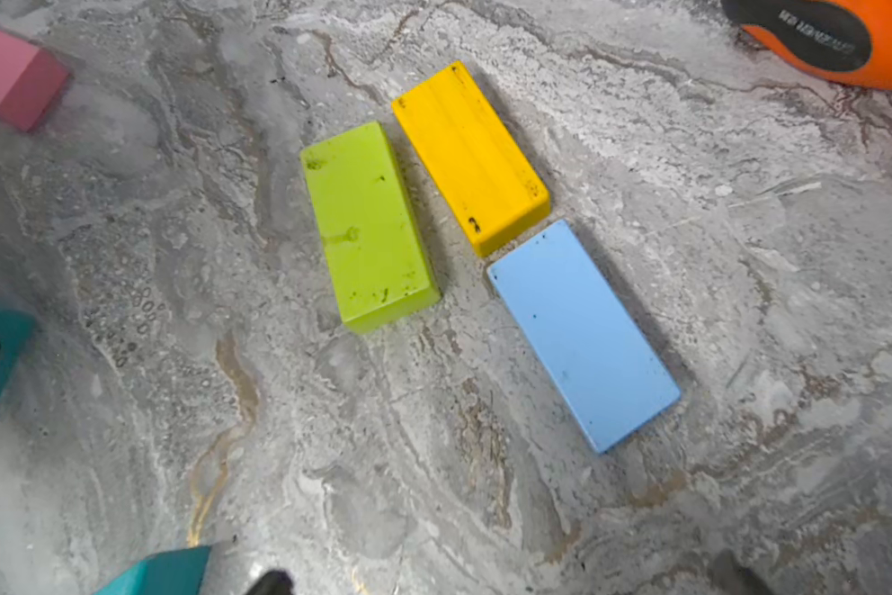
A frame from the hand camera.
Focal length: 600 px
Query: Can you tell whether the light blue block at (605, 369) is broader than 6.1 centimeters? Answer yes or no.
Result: no
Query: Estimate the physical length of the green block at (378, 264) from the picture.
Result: 6.2 centimeters
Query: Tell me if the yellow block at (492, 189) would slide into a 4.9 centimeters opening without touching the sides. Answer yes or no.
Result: yes
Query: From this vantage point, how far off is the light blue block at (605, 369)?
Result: 17.1 centimeters
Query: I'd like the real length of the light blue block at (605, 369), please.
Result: 6.0 centimeters
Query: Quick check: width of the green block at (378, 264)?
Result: 3.0 centimeters
